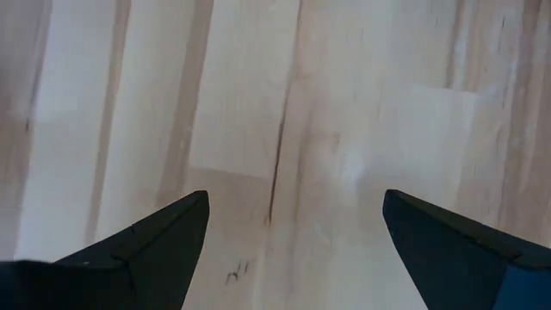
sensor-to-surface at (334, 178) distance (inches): 5.4
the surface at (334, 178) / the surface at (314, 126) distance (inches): 1.1
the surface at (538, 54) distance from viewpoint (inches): 5.1
